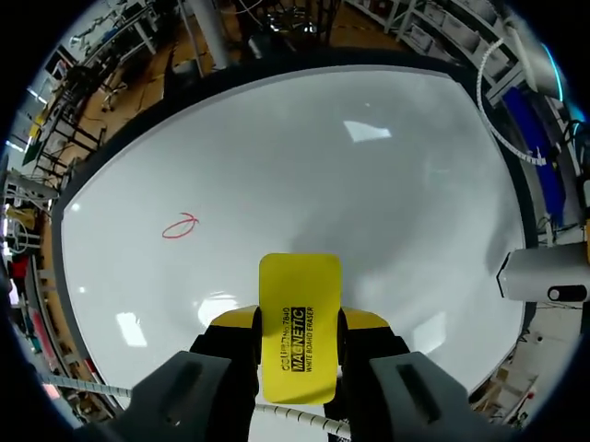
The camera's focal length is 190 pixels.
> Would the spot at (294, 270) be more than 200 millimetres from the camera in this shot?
No.
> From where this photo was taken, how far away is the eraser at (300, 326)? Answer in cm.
~8.9 centimetres.
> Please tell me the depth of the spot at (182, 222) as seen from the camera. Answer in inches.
~6.7 inches.
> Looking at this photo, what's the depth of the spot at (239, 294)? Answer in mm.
~163 millimetres.
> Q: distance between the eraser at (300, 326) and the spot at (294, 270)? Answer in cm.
~3.0 centimetres.
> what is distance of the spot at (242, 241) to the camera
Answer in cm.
~16.9 centimetres.
